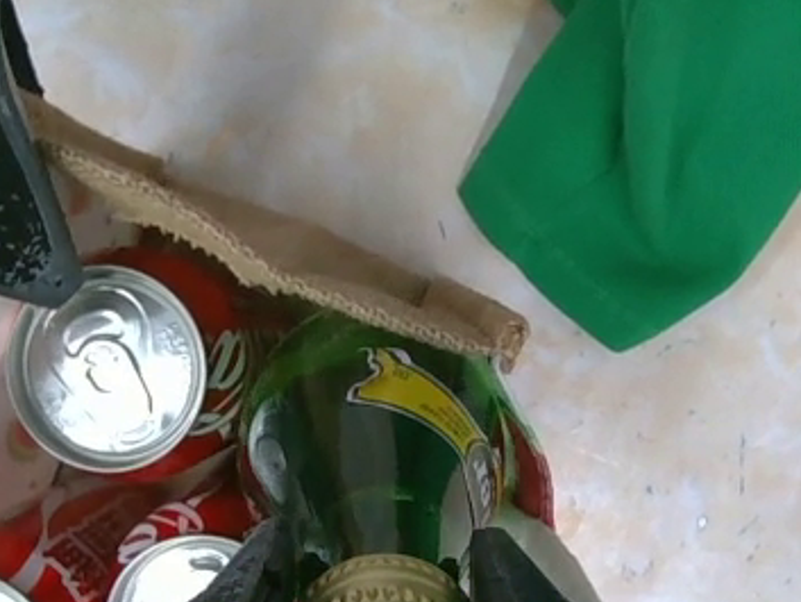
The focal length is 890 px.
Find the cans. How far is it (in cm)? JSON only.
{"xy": [105, 371], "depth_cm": 23.2}
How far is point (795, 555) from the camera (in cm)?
36.4
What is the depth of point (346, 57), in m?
0.336
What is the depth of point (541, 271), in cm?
34.3
